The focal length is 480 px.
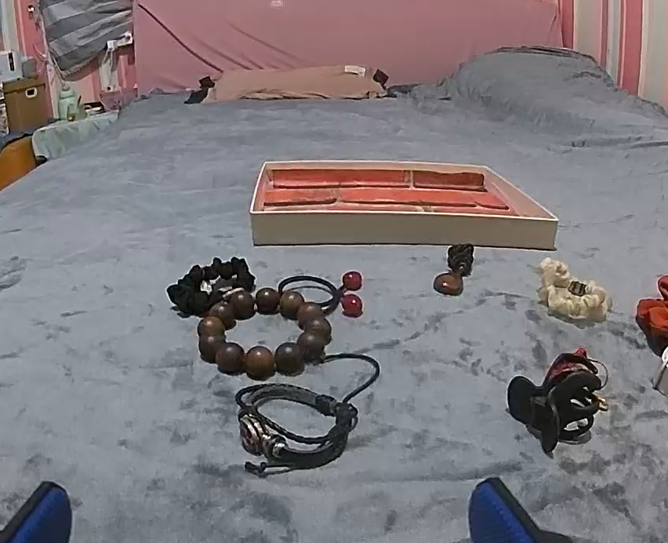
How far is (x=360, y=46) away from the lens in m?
2.005

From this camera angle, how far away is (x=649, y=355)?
0.343m

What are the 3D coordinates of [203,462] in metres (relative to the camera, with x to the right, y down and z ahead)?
(-0.067, 0.099, 0.231)

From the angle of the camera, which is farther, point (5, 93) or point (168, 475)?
point (5, 93)

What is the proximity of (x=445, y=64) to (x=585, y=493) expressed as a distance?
7.016 feet

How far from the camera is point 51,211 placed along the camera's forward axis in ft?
2.018

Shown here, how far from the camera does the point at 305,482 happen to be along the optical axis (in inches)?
8.76

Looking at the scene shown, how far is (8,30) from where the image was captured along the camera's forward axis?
73.47 inches

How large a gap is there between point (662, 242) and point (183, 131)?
1057 millimetres

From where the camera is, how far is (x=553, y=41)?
6.638ft

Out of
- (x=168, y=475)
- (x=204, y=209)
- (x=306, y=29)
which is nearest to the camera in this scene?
(x=168, y=475)

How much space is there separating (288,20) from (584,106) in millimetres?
1359

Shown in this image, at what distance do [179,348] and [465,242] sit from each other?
316 millimetres

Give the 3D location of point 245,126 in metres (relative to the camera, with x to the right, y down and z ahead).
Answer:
(-0.215, -0.371, 1.176)

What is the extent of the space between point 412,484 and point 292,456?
2.48 inches

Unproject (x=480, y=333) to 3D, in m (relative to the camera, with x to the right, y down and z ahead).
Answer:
(0.111, 0.044, 0.351)

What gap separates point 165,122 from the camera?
1.283m

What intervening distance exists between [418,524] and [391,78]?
2.115 metres

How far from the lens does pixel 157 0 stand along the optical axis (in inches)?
73.52

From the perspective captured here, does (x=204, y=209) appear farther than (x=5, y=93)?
No

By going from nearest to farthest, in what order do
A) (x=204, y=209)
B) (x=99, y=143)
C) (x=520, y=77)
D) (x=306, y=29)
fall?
(x=204, y=209) → (x=99, y=143) → (x=520, y=77) → (x=306, y=29)

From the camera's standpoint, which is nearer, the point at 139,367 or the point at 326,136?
the point at 139,367

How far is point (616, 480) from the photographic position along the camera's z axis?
220 mm
